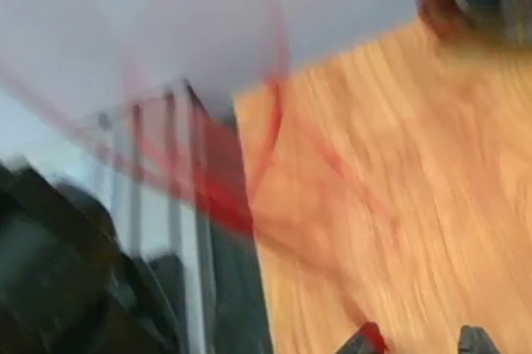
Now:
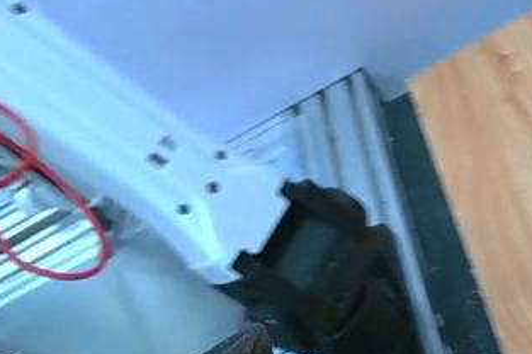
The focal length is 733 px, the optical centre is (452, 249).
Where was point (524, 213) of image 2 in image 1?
[336, 246]
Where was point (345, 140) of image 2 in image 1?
[153, 159]
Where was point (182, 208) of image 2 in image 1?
out of view
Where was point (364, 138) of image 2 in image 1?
[173, 157]
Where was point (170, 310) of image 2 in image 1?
out of view
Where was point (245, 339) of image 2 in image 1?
on the gripper
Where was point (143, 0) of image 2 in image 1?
out of view
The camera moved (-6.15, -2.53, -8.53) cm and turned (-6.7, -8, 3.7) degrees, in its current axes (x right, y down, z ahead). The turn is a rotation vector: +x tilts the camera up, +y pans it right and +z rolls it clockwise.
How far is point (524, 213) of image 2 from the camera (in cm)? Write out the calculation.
Match in image 1: (336, 246)
Lens distortion: small
Corrected for the turn = (336, 246) rotated by (6.7, 8, -3.7) degrees = (436, 165)
Shift in x = 436 - 524 = -88 px
Pixels from centre = 436 - 452 = -16 px
Depth = (focal length · move right - pixels from centre · move ahead) / shift = (733 · (-6.15) - (-16) · (-8.53)) / (-88) = (-4507.95 - 136.48) / (-88) = -4644.43 / (-88) = 52.8 cm
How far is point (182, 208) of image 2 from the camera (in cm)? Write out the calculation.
Match in image 1: out of view, so can't triangulate
Depth by eye ≈ 36.6 cm
